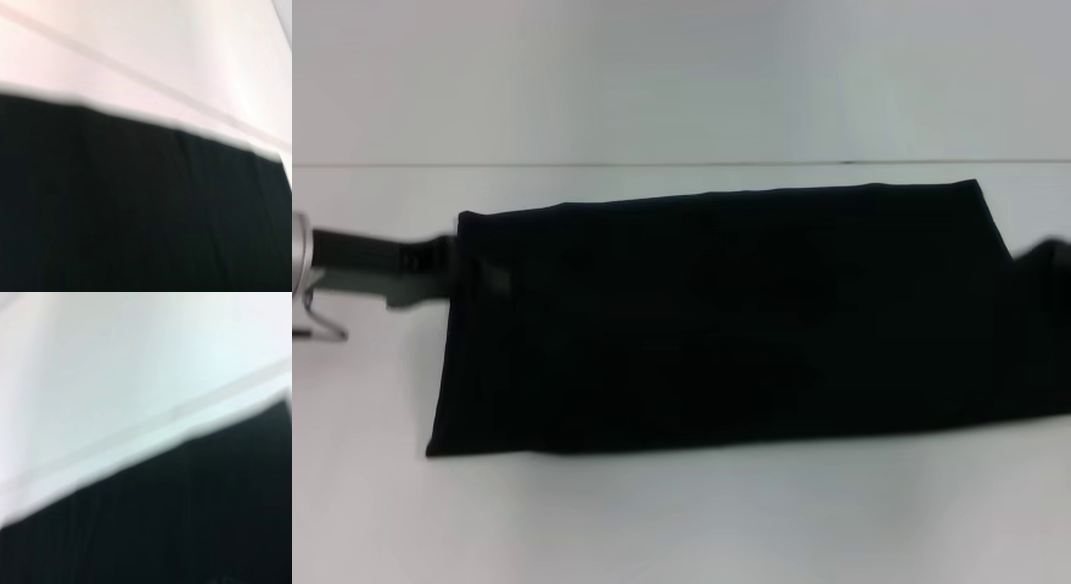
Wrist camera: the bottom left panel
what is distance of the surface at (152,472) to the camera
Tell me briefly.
15.9 in from the camera.
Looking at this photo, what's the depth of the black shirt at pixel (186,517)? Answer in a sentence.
Its depth is about 13.8 in.
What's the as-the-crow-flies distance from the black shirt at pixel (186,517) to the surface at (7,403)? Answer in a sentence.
I get 20.4 in.
